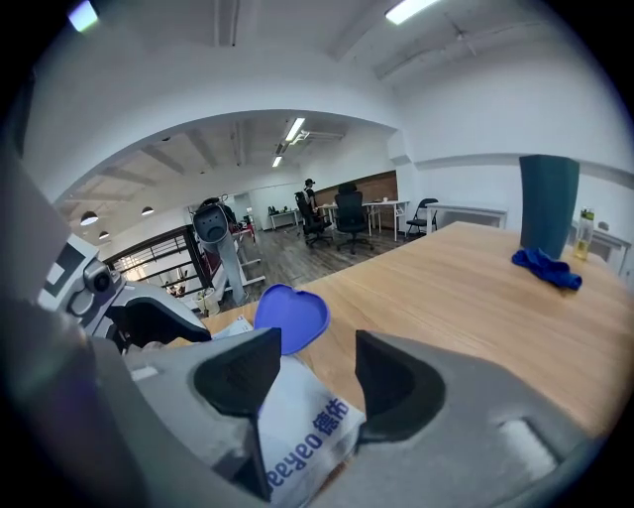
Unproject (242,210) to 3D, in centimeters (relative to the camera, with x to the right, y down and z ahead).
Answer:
(-316.4, -179.8, 554.3)

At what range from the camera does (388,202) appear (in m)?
2.673

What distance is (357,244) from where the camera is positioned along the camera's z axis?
2.885m

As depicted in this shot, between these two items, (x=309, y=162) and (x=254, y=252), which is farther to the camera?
(x=309, y=162)

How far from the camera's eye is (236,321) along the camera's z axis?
0.620 ft

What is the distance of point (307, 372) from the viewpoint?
0.392 feet

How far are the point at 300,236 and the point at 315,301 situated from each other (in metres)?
4.209

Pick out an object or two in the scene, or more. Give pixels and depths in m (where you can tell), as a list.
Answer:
- pack [311,433]
- lid [290,318]: 0.157 m

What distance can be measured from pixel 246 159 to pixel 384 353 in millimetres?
6952

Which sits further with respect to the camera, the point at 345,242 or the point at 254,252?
the point at 254,252

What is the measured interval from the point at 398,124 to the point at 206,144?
207.13 inches

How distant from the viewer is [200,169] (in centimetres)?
443.3

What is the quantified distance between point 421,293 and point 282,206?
631.0 centimetres

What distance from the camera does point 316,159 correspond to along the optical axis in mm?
4991

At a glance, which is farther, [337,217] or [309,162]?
[309,162]

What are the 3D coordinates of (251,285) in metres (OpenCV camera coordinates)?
(-0.966, 0.425, 1.964)

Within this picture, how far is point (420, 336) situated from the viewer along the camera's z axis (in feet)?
0.492

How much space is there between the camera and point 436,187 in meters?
2.142
